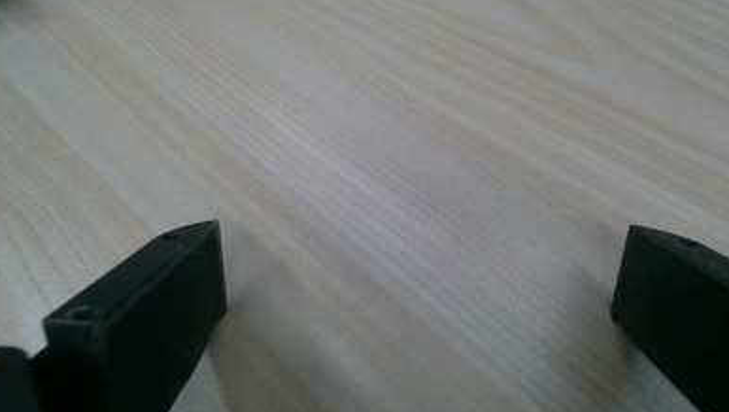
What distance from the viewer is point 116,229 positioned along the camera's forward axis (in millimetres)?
110

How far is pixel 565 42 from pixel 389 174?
80mm

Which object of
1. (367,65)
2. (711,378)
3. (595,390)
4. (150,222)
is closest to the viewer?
(711,378)

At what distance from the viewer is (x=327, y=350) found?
0.094m

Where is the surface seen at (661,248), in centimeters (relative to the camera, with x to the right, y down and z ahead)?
(5.2, 0.7, 6.9)

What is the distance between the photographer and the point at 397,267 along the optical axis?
0.103 meters

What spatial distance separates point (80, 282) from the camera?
0.103 m

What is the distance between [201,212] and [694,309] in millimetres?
108

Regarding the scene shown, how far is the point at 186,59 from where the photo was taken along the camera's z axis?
13.8 centimetres

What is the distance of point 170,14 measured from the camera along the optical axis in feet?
0.487

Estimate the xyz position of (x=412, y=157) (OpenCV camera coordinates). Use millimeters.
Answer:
(14, -14, 117)

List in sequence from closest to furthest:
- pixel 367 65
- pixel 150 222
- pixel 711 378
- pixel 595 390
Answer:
pixel 711 378, pixel 595 390, pixel 150 222, pixel 367 65

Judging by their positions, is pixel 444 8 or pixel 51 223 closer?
pixel 51 223

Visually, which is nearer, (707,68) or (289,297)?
(289,297)

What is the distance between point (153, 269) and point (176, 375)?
0.019 metres

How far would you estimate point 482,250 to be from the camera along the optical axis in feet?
0.342

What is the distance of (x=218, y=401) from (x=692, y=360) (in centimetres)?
9.0

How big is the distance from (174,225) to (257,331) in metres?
0.037

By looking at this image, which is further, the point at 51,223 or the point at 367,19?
the point at 367,19

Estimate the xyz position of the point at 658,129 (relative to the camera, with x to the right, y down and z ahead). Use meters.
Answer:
(0.088, -0.023, 0.120)

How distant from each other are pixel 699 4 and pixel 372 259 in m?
0.152

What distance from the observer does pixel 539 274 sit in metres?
0.101

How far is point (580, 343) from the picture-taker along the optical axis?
3.67 inches
